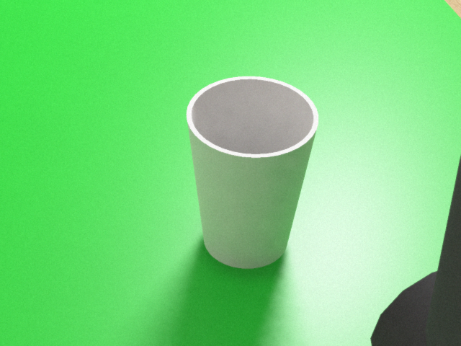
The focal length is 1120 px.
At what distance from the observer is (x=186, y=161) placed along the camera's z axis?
82.4 cm

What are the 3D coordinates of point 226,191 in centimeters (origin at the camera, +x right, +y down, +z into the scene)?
(-0.2, 1.1, 69.1)

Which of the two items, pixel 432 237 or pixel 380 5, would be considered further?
pixel 380 5

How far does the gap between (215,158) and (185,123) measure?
18.7cm

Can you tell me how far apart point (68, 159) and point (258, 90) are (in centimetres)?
17.1

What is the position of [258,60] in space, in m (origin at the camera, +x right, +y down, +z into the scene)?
(0.023, -0.093, 0.925)

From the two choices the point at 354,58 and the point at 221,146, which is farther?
the point at 354,58

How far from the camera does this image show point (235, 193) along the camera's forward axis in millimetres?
689

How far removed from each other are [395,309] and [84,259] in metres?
0.275

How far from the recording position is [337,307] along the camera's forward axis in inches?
28.29

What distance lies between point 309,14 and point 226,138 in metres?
0.273

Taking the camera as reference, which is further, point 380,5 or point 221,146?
point 380,5

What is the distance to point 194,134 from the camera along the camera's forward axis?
26.72 inches

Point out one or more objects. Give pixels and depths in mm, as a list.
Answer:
- cup (246,183): 681 mm

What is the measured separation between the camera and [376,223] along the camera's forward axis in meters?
0.780

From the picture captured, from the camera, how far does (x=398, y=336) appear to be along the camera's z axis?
52.6 cm

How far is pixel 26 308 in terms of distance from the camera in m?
0.710

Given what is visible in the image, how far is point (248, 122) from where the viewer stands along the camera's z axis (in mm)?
742
